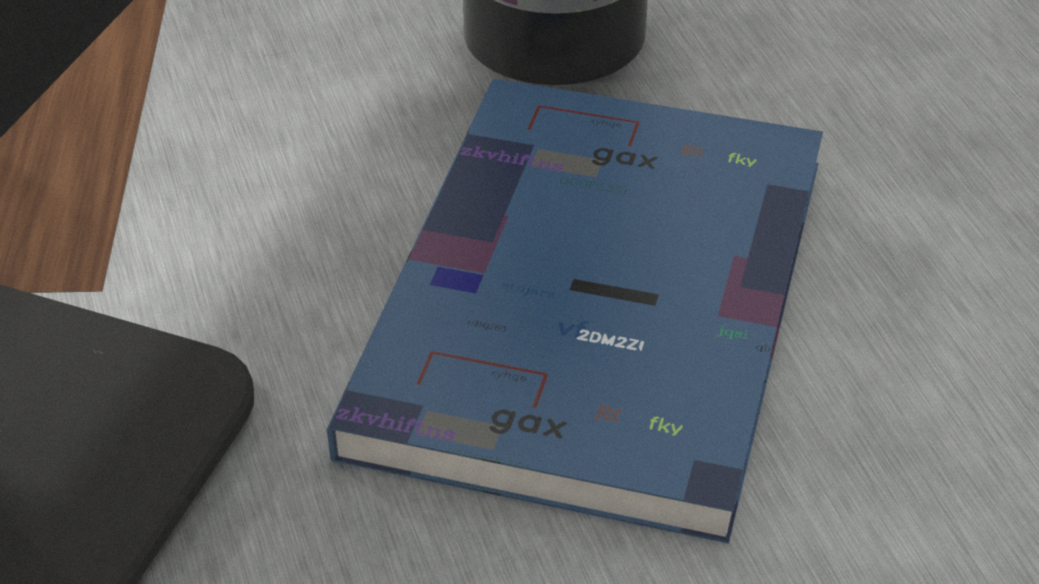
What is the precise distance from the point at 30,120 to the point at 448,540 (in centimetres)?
31.2

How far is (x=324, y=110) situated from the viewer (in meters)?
0.80

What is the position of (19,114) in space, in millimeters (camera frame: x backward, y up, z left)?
(-609, 62, 174)

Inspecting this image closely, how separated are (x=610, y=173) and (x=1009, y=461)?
20.3 cm

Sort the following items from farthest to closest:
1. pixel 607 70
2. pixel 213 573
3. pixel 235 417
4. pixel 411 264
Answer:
pixel 607 70, pixel 411 264, pixel 235 417, pixel 213 573

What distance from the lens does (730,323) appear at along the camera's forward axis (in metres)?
0.67

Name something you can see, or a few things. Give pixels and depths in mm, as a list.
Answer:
- book (588, 310): 677 mm

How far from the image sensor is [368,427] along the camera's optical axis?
0.63 m

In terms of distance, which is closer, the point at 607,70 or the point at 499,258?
the point at 499,258

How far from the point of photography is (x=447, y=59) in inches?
32.58

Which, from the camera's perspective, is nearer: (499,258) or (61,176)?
(499,258)

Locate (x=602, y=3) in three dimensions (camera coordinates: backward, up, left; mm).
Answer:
(-787, 130, -37)

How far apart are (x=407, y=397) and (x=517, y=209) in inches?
4.43

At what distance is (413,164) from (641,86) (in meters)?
0.12

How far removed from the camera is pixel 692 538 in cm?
61.9

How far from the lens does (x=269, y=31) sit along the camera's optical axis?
0.84m

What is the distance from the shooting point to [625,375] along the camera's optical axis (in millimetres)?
652

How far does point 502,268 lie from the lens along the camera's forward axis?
0.69m
